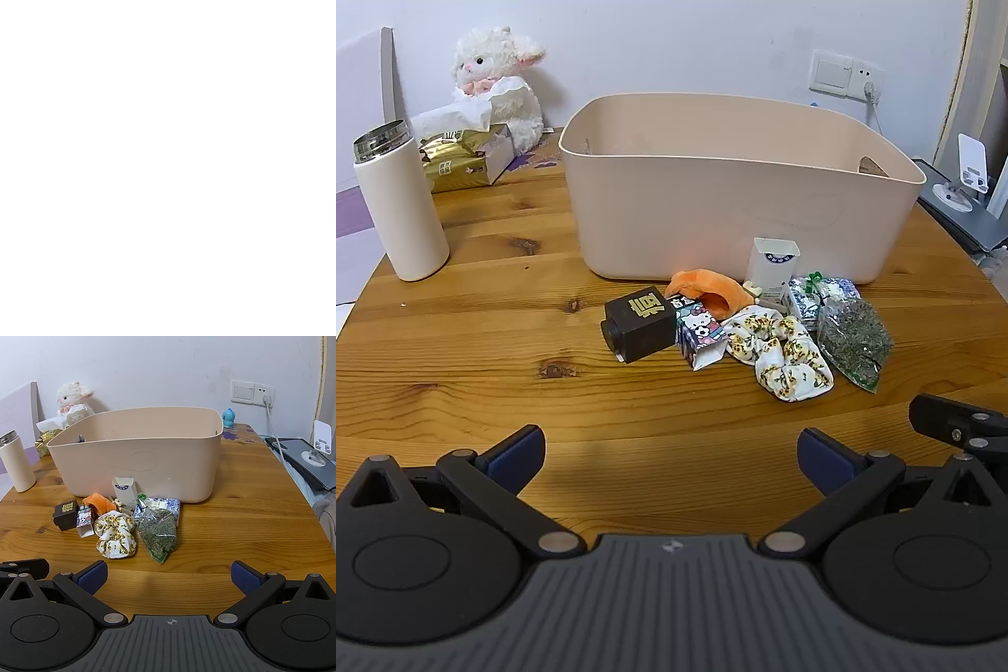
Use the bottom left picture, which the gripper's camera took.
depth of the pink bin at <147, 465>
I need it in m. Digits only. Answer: 0.261
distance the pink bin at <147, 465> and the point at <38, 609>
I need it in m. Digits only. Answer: 0.230
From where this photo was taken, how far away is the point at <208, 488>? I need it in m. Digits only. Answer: 0.295
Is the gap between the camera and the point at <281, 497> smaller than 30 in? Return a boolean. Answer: True
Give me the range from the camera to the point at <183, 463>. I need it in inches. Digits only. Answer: 10.0
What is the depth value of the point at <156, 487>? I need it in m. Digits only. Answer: 0.286
